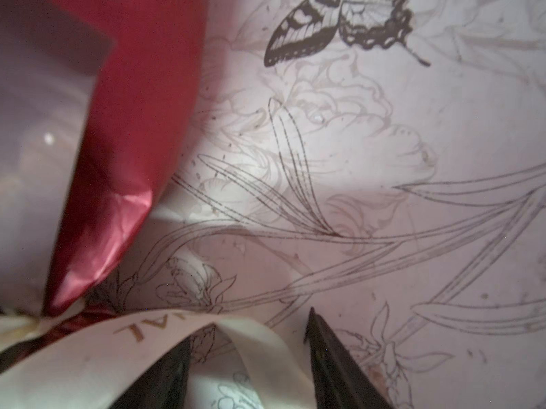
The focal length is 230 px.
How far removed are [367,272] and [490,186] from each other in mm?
54

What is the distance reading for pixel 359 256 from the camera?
3.94 inches

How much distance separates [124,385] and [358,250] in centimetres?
8.9

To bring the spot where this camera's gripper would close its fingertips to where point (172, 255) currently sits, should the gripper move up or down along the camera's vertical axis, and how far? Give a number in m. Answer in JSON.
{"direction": "up", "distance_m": 0.025}

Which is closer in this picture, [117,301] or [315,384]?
[315,384]

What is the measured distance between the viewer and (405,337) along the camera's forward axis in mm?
98

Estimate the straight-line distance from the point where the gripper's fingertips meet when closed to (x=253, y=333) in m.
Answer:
0.006

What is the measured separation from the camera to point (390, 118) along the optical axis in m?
0.100

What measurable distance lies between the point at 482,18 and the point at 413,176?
0.062m

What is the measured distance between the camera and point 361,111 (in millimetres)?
101

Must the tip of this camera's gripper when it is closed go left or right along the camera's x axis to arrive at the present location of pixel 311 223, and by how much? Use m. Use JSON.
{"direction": "right", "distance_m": 0.028}

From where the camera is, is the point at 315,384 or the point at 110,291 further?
the point at 110,291

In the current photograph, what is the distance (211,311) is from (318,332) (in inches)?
1.95

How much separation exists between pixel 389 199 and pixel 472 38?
66 millimetres

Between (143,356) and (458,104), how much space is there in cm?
13.6

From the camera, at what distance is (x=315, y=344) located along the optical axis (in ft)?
0.290

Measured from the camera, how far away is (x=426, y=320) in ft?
0.320

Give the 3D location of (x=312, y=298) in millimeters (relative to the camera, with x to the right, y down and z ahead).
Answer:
(16, 37, 102)

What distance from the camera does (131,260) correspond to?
11.0cm

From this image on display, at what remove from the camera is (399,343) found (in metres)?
0.098

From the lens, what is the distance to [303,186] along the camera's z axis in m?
0.103

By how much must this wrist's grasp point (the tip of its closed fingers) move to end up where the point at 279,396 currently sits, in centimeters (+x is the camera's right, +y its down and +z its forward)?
(1.4, 2.8, 0.6)

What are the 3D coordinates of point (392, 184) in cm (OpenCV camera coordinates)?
(4.8, -0.8, 9.9)

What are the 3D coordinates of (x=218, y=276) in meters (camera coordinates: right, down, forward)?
(-0.026, 0.031, 0.106)
